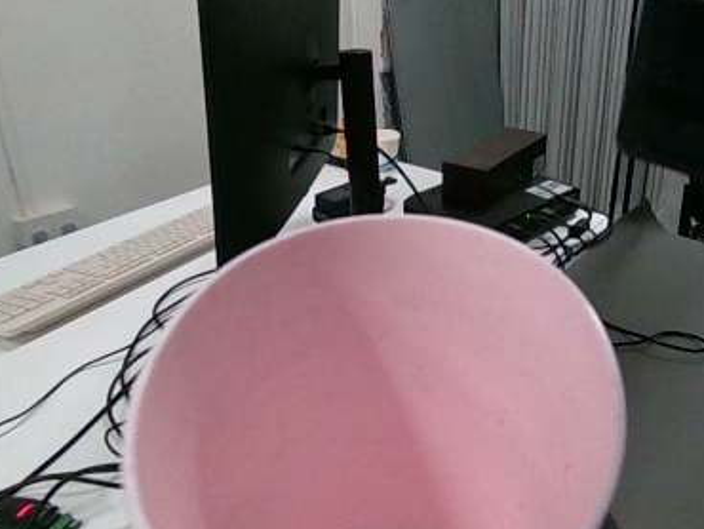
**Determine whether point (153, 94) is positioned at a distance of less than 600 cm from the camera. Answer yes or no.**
yes

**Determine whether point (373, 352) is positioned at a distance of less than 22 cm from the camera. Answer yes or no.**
yes

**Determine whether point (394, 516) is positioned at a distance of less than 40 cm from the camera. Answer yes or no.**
yes

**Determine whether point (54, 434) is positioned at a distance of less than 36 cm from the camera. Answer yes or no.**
no

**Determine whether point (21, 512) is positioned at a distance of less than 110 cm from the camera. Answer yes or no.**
yes

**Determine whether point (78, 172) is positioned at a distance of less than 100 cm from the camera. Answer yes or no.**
no

